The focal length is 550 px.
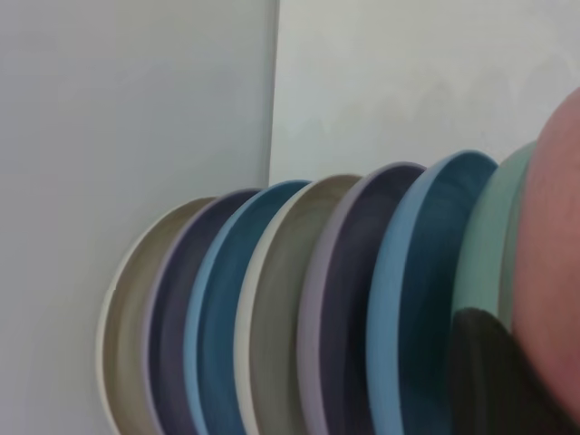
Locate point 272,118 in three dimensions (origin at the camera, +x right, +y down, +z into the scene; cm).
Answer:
(-2.3, -10.2, 53.4)

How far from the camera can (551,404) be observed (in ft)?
0.304

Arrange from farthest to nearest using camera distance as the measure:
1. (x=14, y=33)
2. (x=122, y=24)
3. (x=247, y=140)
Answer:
(x=247, y=140) → (x=122, y=24) → (x=14, y=33)

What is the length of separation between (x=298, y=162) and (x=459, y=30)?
173 millimetres

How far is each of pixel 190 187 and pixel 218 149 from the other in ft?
0.158

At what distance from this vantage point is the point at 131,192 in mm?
417

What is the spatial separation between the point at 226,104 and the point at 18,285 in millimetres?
235

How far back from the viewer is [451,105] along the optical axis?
43.5 centimetres

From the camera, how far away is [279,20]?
0.538 meters

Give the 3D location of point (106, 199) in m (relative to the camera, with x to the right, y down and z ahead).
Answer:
(-0.137, -0.018, 0.402)

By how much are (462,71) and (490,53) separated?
0.076ft

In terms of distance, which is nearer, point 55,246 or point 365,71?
point 55,246

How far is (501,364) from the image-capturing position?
10.1cm

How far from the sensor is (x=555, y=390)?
9.7cm

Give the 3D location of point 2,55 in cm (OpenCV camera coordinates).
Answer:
(-19.1, -11.0, 36.4)

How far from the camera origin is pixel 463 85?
0.431 metres

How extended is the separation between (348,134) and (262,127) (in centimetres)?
9.4

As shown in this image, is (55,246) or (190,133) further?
(190,133)

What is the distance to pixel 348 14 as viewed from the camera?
49.6 centimetres

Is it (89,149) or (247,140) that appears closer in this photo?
(89,149)

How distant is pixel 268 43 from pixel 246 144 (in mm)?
104

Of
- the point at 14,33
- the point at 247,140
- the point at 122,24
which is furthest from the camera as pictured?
the point at 247,140

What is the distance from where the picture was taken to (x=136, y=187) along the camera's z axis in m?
0.420
